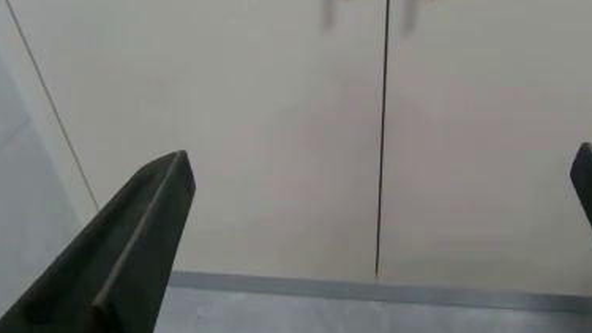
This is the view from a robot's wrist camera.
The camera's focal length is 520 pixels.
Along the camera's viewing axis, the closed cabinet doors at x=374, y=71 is five hundred thirty-seven millimetres out.
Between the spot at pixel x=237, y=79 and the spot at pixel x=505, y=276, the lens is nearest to the spot at pixel x=237, y=79.
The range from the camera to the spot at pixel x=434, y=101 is five hundred forty-four millimetres.
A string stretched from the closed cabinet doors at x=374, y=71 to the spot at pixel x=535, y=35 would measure one hundred sixty-three millimetres.
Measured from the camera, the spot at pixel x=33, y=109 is six hundred fifty-three millimetres away.
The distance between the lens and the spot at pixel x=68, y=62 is six hundred millimetres.
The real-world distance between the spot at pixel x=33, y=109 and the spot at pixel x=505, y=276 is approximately six hundred fifty-eight millimetres.
